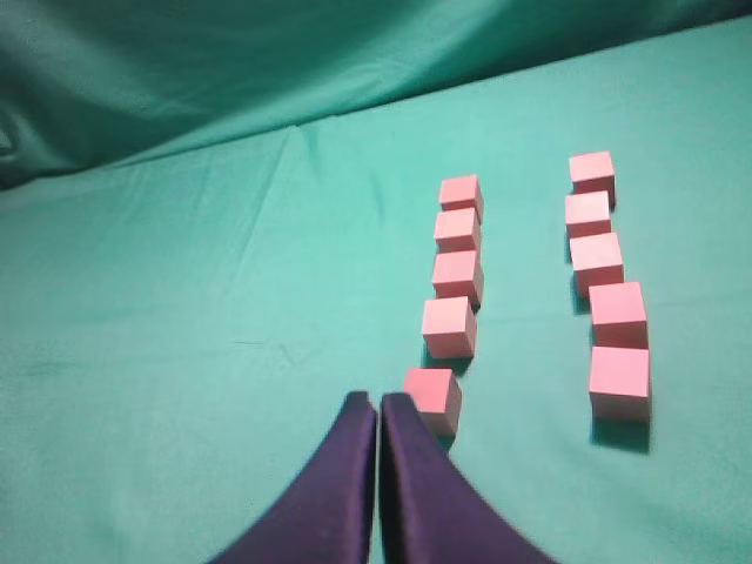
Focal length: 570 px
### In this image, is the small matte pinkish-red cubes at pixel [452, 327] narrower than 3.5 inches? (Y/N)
Y.

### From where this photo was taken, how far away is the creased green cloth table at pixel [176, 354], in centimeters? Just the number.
49.5

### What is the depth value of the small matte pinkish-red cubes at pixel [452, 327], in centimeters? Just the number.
38.2

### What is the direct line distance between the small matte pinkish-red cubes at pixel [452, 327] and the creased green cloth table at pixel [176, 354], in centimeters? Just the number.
25.1

